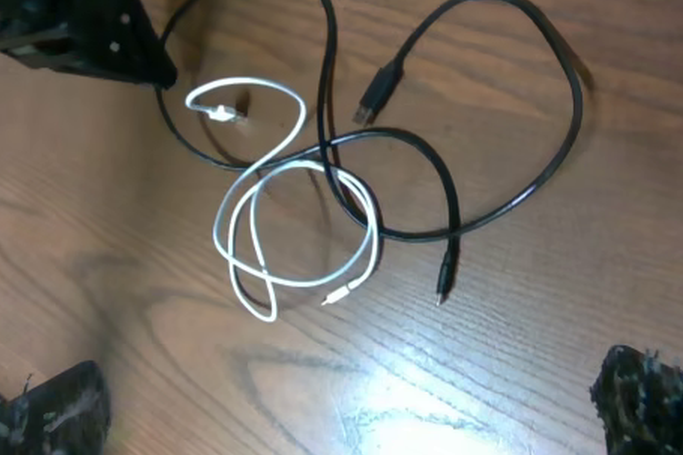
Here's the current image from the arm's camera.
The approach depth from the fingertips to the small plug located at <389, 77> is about 25.3 centimetres.
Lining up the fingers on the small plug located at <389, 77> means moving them 3.1 centimetres right and 2.9 centimetres up.
